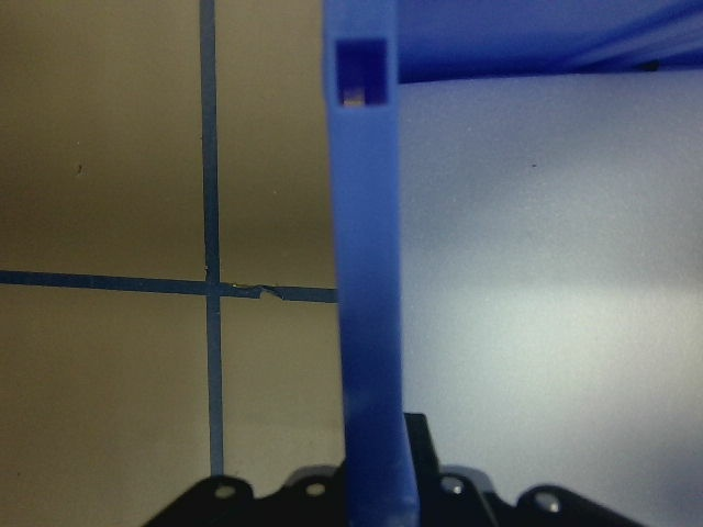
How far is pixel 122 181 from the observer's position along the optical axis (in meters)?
0.355

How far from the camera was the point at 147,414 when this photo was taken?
38.3 cm

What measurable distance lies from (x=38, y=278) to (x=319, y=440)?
23.9 centimetres

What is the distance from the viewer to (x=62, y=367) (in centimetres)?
38.5

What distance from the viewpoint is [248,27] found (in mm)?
330

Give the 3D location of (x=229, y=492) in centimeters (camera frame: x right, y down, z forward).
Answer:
(-2.8, 5.0, 11.1)

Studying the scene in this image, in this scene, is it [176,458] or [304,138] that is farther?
[176,458]

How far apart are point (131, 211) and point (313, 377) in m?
0.174

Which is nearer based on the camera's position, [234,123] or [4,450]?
[234,123]

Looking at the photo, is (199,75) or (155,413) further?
(155,413)

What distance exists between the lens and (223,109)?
1.114 feet

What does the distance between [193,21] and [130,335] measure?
22.4cm

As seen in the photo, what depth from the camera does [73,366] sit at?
15.09 inches

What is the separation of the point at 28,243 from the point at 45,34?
14.7 centimetres

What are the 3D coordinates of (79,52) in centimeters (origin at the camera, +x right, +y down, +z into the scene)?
(-18.8, -14.3, 34.4)

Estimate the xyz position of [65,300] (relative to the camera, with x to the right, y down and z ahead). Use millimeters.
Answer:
(-215, 28, 375)

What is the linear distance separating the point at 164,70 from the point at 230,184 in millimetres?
87

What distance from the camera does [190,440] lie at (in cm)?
38.3

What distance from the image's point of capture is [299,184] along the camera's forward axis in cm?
34.3

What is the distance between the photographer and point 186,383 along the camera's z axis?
14.79 inches

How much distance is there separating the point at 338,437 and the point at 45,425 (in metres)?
0.231
